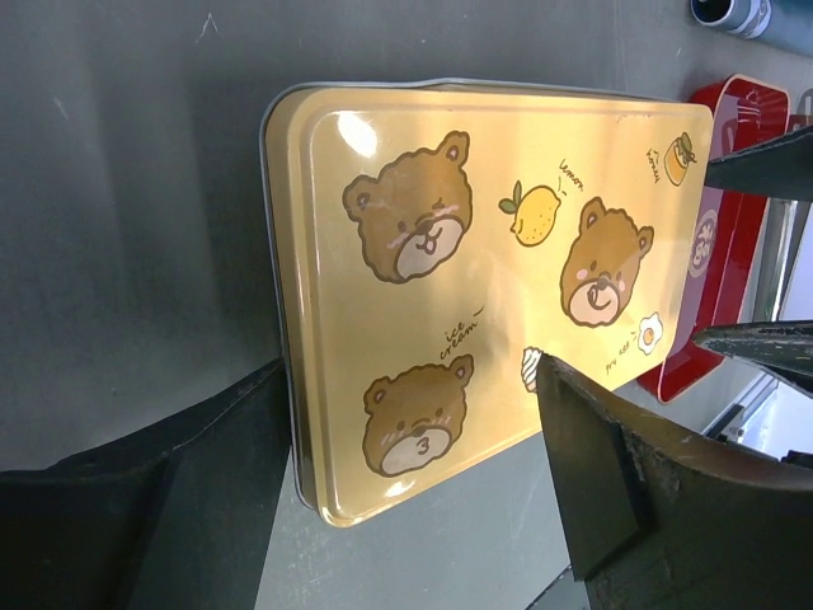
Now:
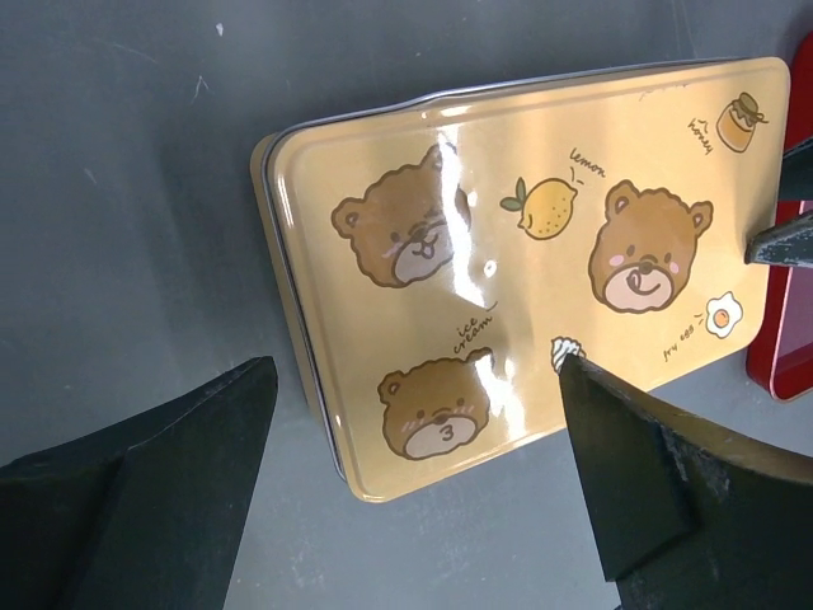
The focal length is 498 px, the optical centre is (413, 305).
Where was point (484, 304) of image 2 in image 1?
moved
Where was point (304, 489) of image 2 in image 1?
hidden
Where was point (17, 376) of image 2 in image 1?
out of view
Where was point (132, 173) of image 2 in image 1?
[116, 113]
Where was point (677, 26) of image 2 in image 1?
[617, 63]
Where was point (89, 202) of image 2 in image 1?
[56, 140]
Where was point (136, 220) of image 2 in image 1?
[114, 171]
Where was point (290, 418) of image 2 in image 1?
hidden
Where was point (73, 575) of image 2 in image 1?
on the gripper
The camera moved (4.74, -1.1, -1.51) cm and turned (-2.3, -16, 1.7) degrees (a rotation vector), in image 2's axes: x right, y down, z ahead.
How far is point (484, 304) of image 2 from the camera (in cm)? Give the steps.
Same point in image 1: it moved, so can't triangulate
Depth by eye ~ 15.8 cm
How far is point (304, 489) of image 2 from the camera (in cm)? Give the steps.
Same point in image 1: hidden, so can't triangulate
Depth by eye ~ 21.0 cm
